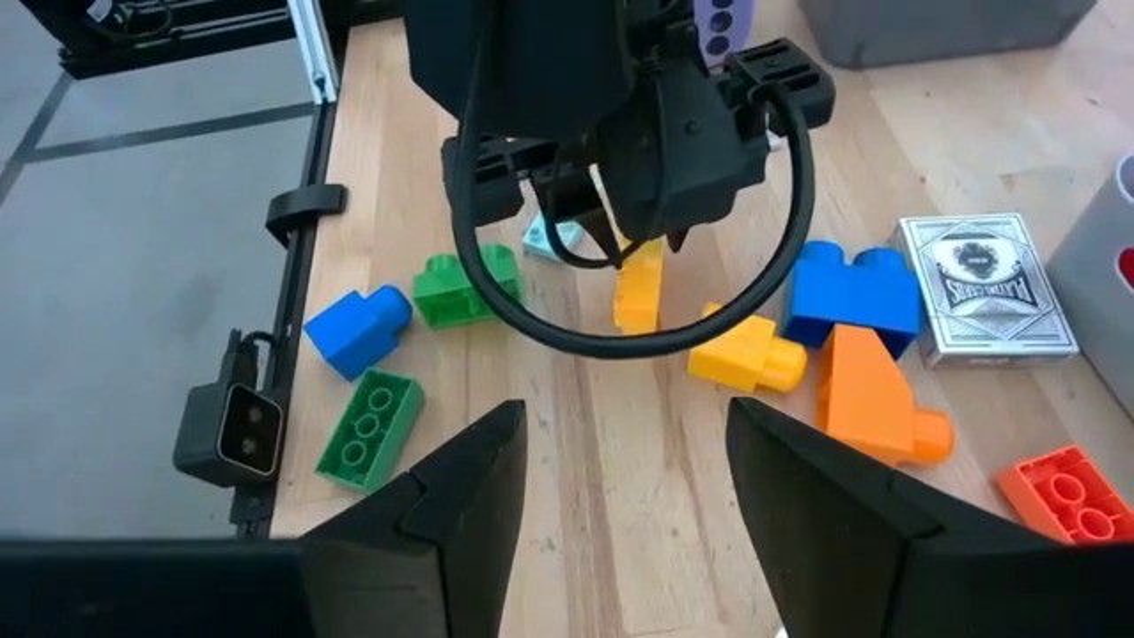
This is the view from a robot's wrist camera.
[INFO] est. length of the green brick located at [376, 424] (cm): 6.4
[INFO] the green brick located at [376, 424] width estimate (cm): 3.7
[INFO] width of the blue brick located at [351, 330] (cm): 5.7
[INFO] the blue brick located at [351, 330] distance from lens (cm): 33.3
